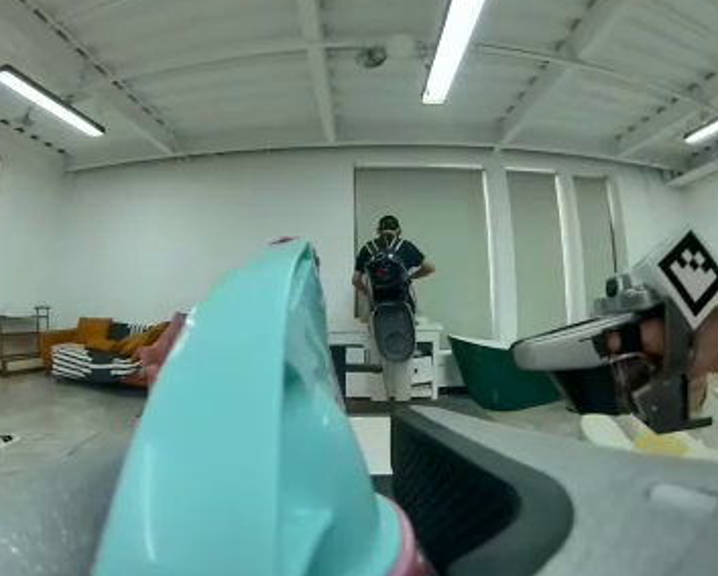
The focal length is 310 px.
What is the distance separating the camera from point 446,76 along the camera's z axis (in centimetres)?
185.5

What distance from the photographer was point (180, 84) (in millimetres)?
2134

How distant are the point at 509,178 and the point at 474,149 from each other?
54.6 cm

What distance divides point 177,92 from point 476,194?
3360 mm

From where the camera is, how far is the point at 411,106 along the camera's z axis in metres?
2.74

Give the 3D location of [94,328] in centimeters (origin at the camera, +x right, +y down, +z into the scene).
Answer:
(-312.2, 54.6, 293.1)

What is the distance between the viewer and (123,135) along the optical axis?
2796 millimetres

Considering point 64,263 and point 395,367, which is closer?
point 395,367

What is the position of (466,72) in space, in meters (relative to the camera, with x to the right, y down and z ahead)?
(0.951, -1.820, 2.206)

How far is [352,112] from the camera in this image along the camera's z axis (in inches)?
112.01

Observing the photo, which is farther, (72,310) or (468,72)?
(72,310)

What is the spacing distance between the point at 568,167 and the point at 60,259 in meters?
6.82

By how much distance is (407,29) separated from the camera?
1747 mm

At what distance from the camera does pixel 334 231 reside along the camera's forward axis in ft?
10.79

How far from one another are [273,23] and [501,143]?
2619 millimetres

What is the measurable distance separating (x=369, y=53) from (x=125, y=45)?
1875 mm

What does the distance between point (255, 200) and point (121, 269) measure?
1.90m

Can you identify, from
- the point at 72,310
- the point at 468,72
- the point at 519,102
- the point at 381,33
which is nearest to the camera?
the point at 381,33

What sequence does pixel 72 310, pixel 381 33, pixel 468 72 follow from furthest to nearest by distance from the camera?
pixel 72 310 > pixel 468 72 > pixel 381 33

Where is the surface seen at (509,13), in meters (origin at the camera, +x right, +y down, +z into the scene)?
(1.062, -1.830, 1.519)

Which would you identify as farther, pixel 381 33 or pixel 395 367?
pixel 395 367

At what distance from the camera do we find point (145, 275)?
3.15 metres

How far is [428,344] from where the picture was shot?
2.85 m
